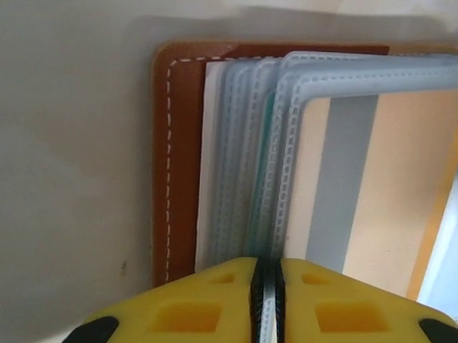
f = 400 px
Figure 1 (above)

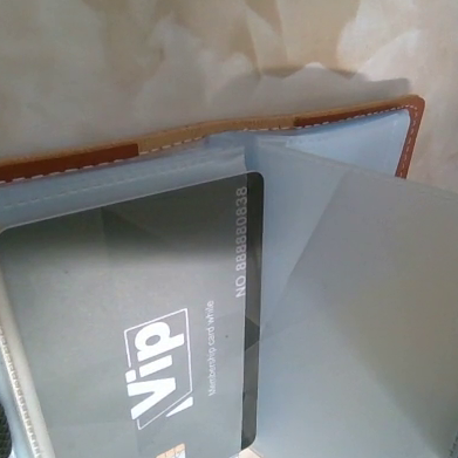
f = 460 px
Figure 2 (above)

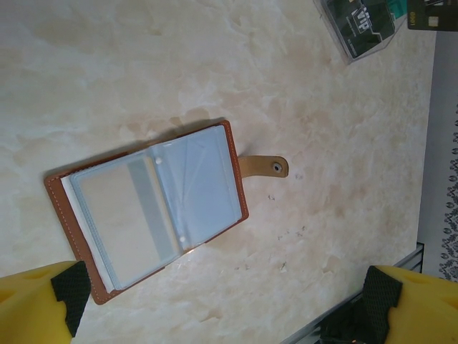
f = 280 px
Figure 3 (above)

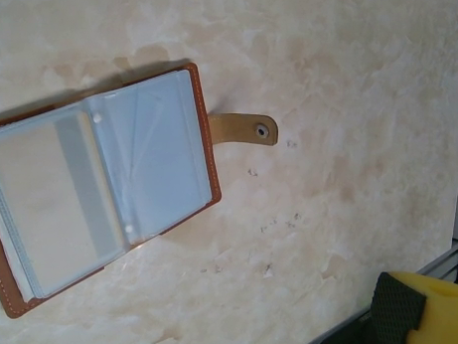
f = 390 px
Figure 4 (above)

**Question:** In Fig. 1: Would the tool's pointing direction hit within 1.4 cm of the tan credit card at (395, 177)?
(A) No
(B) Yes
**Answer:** A

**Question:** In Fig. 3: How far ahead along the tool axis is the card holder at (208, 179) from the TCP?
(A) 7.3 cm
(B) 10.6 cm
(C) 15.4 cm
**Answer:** C

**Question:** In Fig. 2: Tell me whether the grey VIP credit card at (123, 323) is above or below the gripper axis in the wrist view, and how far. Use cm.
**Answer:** up by 1.8 cm

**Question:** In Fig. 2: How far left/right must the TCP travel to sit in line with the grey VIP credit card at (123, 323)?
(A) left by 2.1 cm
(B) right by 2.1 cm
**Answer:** A

